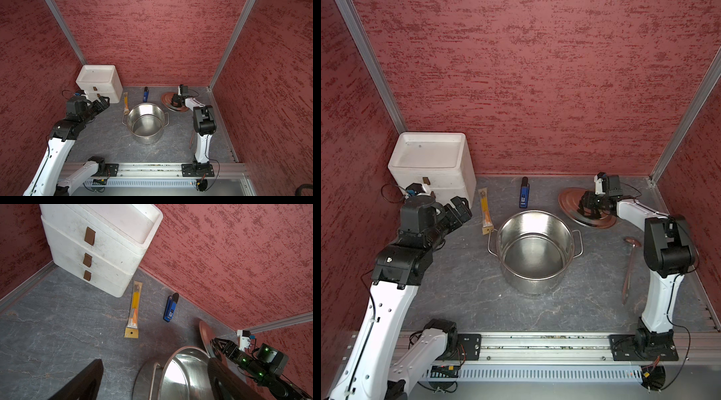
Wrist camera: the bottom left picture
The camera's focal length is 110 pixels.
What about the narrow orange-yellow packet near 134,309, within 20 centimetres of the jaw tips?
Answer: no
